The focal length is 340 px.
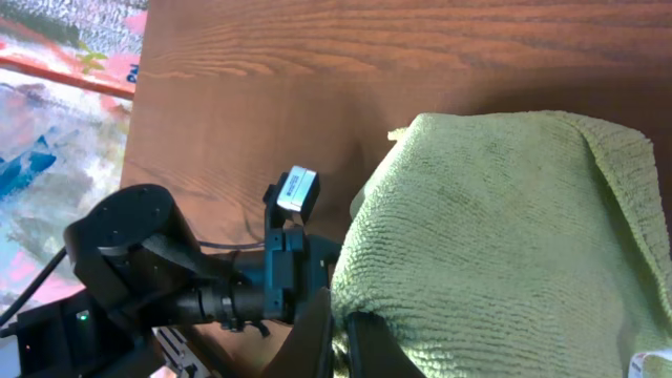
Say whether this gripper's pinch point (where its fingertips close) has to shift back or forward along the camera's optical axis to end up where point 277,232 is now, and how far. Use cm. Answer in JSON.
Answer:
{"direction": "forward", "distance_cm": 15.6}

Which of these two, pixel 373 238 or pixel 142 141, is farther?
pixel 142 141

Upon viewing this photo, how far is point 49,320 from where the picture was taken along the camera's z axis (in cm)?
22.9

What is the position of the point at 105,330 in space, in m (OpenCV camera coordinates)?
(-0.158, 0.099, 0.235)

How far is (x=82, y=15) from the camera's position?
0.896 meters

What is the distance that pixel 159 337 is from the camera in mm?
526

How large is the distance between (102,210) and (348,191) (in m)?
0.199

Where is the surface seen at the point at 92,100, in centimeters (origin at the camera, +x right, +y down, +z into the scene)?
(-66.2, -24.1, 93.1)

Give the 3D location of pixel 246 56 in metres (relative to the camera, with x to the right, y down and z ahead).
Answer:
(-0.120, -0.182, 0.470)

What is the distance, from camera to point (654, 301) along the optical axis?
0.510 ft

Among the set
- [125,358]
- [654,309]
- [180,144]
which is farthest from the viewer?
[180,144]

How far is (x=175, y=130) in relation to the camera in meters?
0.599

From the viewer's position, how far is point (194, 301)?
255 millimetres

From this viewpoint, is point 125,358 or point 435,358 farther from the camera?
point 125,358

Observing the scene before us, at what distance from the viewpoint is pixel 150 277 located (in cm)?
23.0

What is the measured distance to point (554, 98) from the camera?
223 millimetres

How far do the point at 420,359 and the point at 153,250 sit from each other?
0.629 feet

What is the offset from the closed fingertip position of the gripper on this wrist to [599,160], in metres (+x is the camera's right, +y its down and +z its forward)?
(0.133, -0.049, 0.073)

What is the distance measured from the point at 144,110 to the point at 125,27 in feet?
1.421

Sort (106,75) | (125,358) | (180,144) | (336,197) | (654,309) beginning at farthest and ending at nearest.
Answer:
(106,75)
(180,144)
(336,197)
(125,358)
(654,309)

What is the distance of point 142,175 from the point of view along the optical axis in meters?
0.690

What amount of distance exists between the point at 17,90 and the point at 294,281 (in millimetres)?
1003

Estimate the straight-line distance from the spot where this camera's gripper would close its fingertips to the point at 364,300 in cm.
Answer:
2.0

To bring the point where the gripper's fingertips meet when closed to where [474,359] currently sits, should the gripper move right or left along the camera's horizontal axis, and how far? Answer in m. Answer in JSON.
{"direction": "right", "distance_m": 0.034}

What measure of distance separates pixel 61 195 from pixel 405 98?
1.010 meters

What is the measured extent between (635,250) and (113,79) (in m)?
1.151

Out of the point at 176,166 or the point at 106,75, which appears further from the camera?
the point at 106,75
